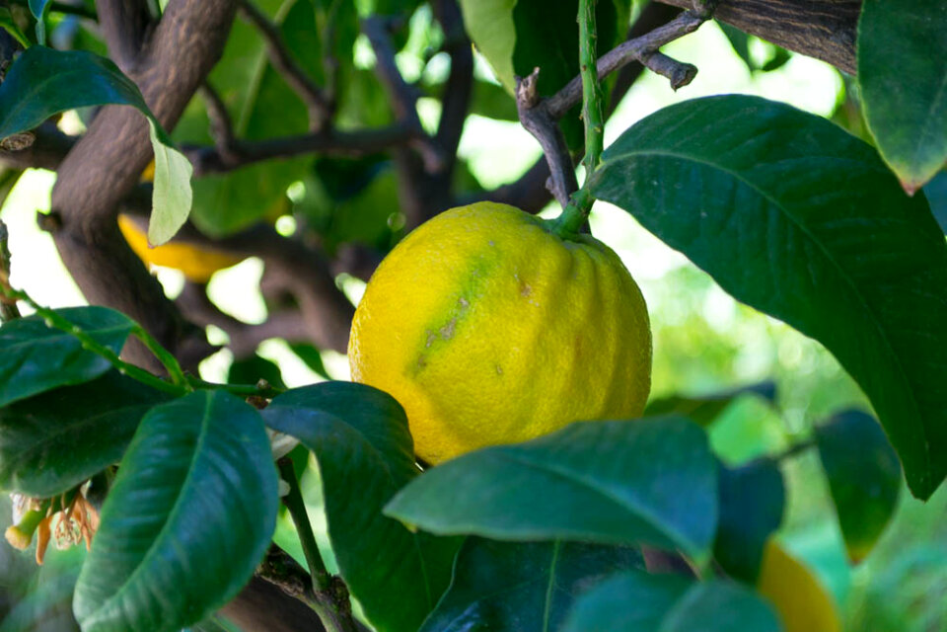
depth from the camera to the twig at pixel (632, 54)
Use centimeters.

I'd estimate 46.8cm.

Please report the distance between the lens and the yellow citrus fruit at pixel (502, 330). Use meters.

It's about 0.410m away.

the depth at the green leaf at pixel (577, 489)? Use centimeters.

Depth: 31.5cm.

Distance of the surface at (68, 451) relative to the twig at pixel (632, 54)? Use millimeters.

roughly 210mm

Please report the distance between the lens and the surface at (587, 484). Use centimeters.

About 31.6cm from the camera.

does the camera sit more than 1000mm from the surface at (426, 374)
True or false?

False

